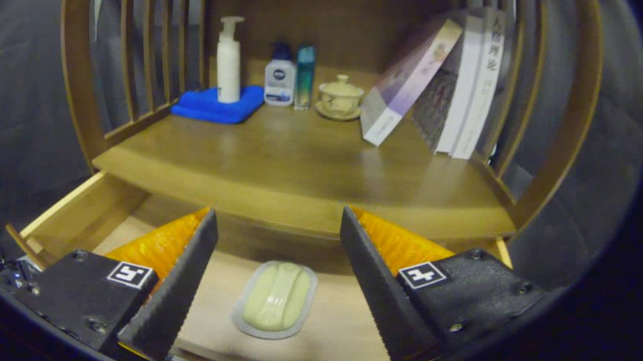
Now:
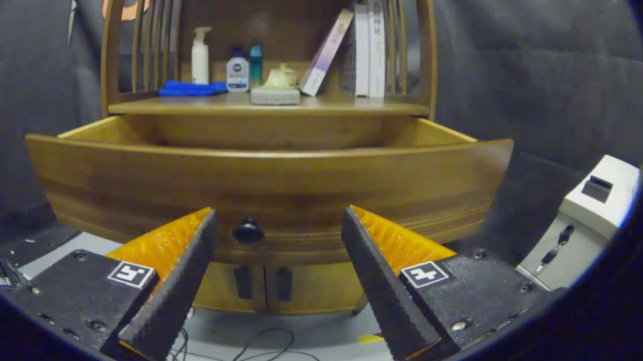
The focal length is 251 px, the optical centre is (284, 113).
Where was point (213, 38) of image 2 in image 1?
[249, 28]
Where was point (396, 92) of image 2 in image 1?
[489, 164]
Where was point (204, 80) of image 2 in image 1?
[233, 92]
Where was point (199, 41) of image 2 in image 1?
[227, 36]
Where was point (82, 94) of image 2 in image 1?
[112, 69]
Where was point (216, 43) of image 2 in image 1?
[253, 35]
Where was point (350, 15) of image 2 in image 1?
[457, 31]
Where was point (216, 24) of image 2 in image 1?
[251, 12]
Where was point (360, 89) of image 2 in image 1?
[443, 144]
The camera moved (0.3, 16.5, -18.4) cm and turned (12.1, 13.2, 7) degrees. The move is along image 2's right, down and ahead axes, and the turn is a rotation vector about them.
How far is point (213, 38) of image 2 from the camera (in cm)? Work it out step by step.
Match in image 1: (249, 28)
Lens distortion: too large to triangulate
Depth ≈ 67.2 cm
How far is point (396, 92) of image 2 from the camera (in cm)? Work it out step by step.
Match in image 1: (489, 164)
Lens distortion: too large to triangulate
Depth ≈ 48.6 cm
